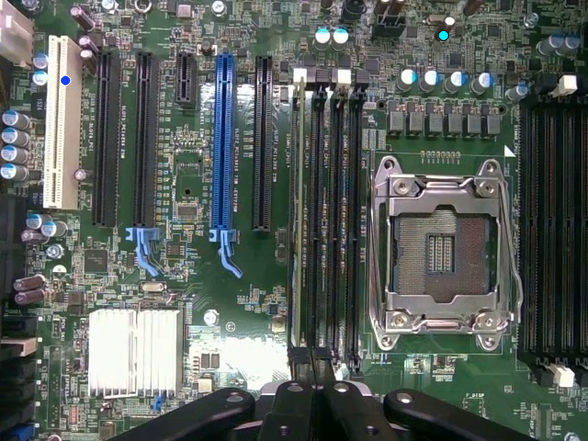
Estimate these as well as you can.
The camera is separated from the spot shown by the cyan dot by 19.3 cm.
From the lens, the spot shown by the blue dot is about 17.8 cm away.
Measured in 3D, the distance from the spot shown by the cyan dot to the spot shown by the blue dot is 19.7 cm.
